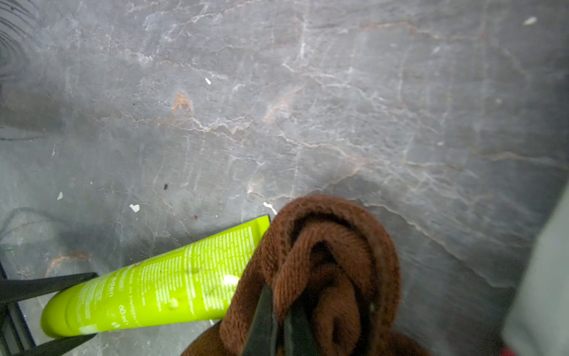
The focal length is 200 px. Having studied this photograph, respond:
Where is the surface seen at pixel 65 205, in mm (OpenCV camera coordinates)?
(-209, 26, 194)

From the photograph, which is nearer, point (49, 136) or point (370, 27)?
point (370, 27)

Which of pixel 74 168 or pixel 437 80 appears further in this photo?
pixel 74 168

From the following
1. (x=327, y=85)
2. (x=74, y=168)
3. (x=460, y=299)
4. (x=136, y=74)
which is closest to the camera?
(x=460, y=299)

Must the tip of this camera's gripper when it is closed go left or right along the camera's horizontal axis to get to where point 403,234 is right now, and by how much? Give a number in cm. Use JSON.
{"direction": "right", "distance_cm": 5.2}

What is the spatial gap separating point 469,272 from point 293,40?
126 millimetres

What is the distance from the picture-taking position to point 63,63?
21.2 cm

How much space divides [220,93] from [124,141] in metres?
0.098

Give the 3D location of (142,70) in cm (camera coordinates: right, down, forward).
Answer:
(-10.9, -8.0, 15.9)

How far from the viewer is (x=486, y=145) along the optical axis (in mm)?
76

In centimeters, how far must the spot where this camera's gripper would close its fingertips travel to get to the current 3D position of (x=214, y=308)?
3.6

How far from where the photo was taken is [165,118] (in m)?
0.145

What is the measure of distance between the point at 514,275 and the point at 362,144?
0.225 ft

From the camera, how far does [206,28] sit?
135mm

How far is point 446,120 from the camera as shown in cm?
8.1

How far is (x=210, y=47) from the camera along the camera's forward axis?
13.3 cm

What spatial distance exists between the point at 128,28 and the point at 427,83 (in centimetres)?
22.6

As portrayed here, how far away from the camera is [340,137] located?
97 millimetres

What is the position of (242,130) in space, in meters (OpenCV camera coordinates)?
(-0.022, -0.026, 0.119)

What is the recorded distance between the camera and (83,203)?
18.2 cm

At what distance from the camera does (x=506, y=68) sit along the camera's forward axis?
7.5cm

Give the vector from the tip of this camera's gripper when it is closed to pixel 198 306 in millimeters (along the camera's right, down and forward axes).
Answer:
(-42, 11, 7)

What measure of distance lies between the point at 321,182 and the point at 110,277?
0.136 metres

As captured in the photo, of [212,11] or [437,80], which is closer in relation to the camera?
[437,80]

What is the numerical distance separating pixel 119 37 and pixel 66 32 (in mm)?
104

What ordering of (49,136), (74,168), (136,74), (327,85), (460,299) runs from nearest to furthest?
(460,299)
(327,85)
(136,74)
(74,168)
(49,136)

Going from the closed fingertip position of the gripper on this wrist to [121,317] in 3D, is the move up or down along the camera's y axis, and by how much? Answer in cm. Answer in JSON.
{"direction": "down", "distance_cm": 2.2}
